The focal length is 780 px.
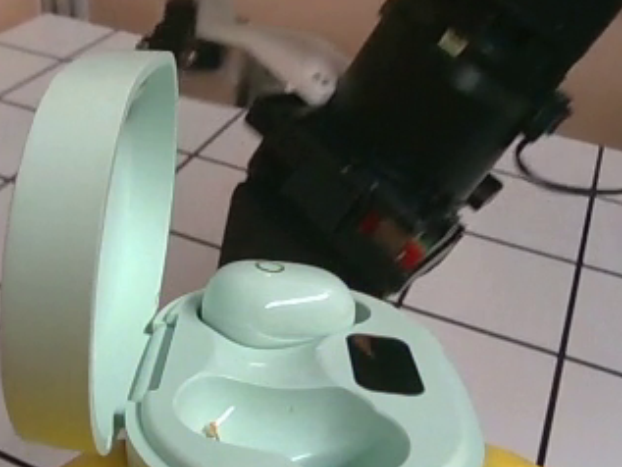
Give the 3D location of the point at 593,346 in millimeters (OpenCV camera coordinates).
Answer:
(168, 67, 470)

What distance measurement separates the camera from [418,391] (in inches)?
3.38

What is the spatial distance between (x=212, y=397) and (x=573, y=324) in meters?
0.439

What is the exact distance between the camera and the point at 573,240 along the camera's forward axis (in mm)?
563

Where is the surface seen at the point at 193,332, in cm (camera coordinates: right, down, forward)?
(-1.4, 1.2, 9.3)

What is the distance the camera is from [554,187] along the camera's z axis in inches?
24.41

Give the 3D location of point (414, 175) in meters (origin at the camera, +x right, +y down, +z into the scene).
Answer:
(0.031, -0.017, 0.232)

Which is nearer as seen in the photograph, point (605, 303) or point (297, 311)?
point (297, 311)

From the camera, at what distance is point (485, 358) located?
45.4 centimetres

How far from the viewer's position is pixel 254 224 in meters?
0.247

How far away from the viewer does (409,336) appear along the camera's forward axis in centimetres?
9.7

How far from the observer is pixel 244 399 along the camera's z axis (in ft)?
0.279

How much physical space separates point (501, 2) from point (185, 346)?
0.516ft

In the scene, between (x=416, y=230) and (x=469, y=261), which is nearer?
(x=416, y=230)

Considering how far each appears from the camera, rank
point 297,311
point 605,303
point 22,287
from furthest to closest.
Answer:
point 605,303, point 297,311, point 22,287

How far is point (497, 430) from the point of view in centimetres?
41.0

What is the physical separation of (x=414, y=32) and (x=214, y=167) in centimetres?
39.5

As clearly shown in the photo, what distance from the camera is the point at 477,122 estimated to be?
0.224m

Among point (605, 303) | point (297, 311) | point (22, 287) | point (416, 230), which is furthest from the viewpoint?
point (605, 303)

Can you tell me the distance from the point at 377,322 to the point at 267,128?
13.1cm

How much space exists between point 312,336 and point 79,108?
3.9cm

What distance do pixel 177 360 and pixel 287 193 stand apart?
0.139 meters

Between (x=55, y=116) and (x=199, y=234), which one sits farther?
(x=199, y=234)
